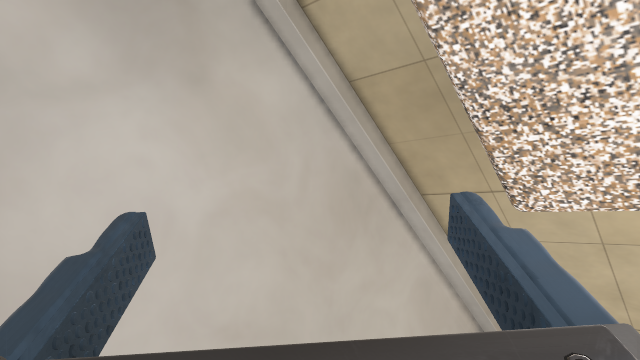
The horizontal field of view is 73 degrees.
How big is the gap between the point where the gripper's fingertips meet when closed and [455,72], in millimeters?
160

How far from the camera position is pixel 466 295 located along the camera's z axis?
2.293 meters

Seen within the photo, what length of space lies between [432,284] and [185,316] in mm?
1343

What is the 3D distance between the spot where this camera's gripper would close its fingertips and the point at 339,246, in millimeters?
1552

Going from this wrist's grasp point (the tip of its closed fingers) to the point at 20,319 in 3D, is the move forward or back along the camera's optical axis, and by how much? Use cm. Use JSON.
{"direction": "back", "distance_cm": 5.9}

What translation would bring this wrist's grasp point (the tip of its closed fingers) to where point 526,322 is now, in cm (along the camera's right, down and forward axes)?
(5.7, 1.7, -5.8)

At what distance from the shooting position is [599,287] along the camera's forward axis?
73.76 inches

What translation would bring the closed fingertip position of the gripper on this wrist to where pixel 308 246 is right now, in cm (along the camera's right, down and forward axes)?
(-3.4, 22.4, 141.2)

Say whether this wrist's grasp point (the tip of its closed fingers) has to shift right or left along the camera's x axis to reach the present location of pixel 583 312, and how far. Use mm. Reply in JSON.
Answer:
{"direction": "right", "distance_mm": 65}

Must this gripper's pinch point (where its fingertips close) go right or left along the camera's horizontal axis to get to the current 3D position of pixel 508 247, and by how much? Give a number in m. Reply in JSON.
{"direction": "right", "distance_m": 0.060}

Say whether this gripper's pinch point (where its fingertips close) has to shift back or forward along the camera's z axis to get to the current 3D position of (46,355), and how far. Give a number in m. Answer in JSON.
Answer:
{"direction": "back", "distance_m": 0.066}

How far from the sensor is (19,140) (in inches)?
37.91

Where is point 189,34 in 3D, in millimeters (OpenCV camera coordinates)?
(-385, -429, 1281)

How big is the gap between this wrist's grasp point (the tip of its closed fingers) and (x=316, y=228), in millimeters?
1456

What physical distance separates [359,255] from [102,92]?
111.7cm

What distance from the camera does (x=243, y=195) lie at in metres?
1.384

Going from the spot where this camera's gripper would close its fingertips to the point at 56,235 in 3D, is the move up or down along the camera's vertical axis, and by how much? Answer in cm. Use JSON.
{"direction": "down", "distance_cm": 11.1}

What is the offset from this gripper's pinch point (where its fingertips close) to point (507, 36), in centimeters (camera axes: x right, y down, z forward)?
(10.8, -9.4, 7.1)

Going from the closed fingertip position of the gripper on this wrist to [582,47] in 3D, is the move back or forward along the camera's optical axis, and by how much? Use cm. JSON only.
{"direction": "forward", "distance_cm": 5.7}

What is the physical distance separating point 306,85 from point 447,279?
131.0 centimetres
